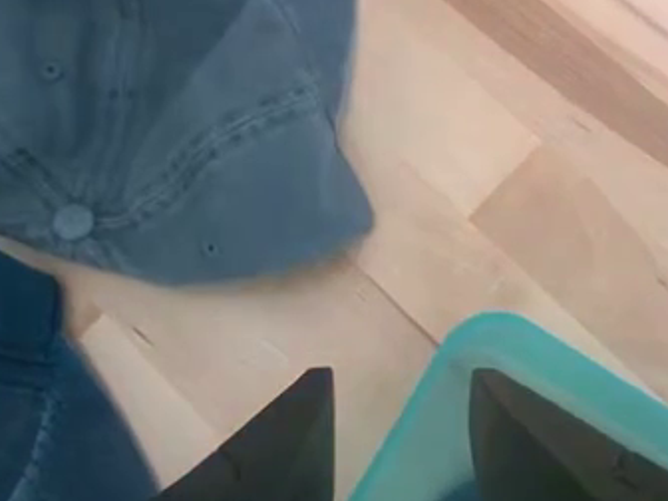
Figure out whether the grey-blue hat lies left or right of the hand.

left

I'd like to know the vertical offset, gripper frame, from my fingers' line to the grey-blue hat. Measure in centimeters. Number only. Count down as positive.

-3.5

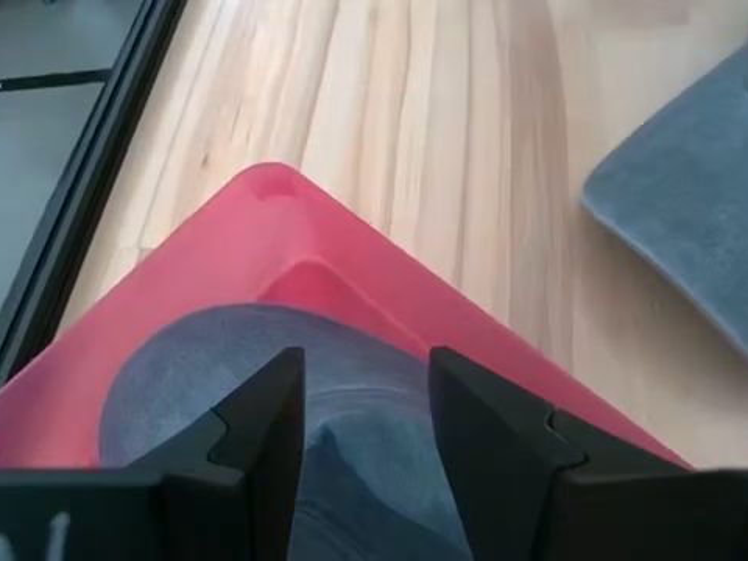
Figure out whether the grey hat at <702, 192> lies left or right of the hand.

right

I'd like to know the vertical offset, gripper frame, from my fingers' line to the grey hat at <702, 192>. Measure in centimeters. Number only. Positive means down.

-2.4

